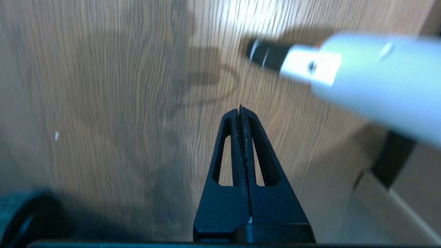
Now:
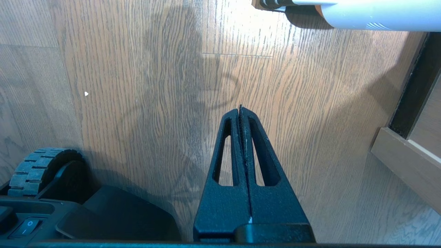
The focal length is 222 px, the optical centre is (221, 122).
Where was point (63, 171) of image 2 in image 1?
[30, 221]
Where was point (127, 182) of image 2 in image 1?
[104, 219]
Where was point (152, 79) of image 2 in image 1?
[130, 123]
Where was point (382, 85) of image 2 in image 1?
[367, 133]
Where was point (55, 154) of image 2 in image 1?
[20, 202]
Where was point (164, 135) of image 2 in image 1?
[143, 176]
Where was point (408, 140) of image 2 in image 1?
[390, 192]
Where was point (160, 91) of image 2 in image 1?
[139, 134]
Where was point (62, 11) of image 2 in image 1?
[26, 51]
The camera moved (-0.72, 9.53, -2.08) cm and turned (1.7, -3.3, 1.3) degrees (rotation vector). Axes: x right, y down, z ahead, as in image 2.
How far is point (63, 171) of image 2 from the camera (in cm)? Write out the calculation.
Match in image 1: (30, 221)
Lens distortion: small
Corrected for the turn = (30, 221) rotated by (-1.7, 3.3, -1.3) degrees = (51, 228)
Disparity in y = 228 - 171 = 57 px
Pixels from centre = 228 - 122 = 106 px
Depth = (focal length * move down - pixels from centre * move ahead) / disparity = (222 * 9.53 - 106 * (-2.08)) / 57 = (2115.66 - (-220.48)) / 57 = 2336.14 / 57 = 41.0 cm
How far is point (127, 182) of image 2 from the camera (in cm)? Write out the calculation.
Match in image 1: (104, 219)
Lens distortion: small
Corrected for the turn = (104, 219) rotated by (-1.7, 3.3, -1.3) degrees = (121, 227)
Disparity in y = 227 - 182 = 45 px
Pixels from centre = 227 - 122 = 105 px
Depth = (focal length * move down - pixels from centre * move ahead) / disparity = (222 * 9.53 - 105 * (-2.08)) / 45 = (2115.66 - (-218.4)) / 45 = 2334.06 / 45 = 51.9 cm
